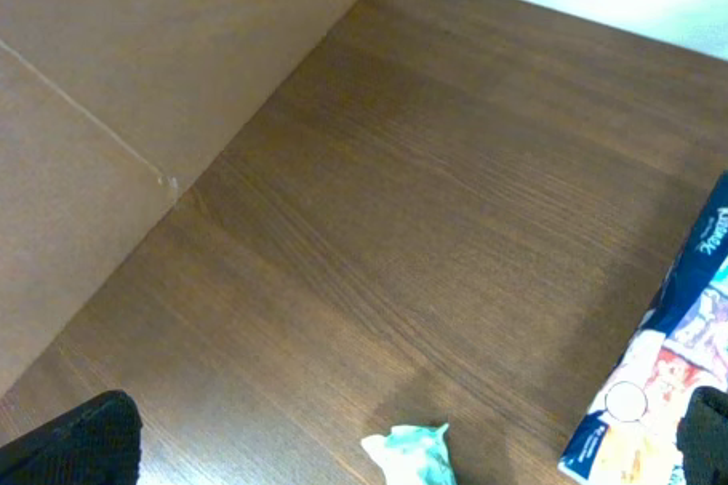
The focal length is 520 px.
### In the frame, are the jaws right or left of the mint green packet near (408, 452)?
Right.

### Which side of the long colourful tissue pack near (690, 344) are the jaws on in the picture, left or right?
Left.

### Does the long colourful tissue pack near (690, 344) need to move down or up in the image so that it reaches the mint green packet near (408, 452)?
Down.

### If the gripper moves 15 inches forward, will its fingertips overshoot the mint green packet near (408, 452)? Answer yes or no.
Yes.

